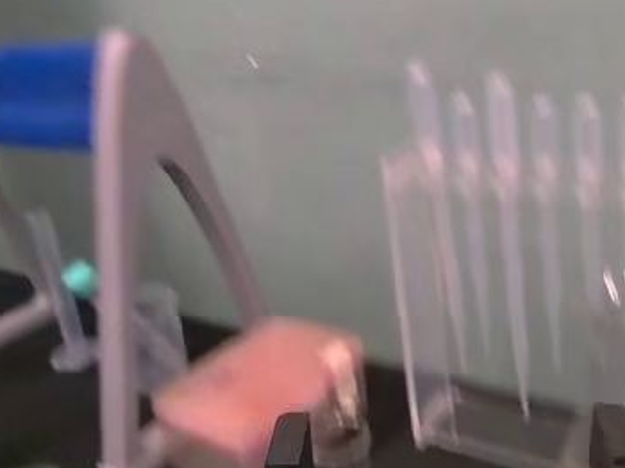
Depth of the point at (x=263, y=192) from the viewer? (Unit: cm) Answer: 95.9 cm.
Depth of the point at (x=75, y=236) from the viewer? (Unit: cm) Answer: 126.7 cm.
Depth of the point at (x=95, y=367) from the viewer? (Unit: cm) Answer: 62.8 cm.
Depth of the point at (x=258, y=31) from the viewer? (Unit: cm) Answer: 86.2 cm.
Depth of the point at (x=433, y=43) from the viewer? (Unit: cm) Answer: 72.0 cm.
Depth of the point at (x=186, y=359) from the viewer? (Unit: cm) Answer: 61.6 cm.
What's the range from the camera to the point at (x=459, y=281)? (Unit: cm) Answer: 46.5 cm.
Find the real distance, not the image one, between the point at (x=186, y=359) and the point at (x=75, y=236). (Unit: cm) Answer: 72.3 cm.
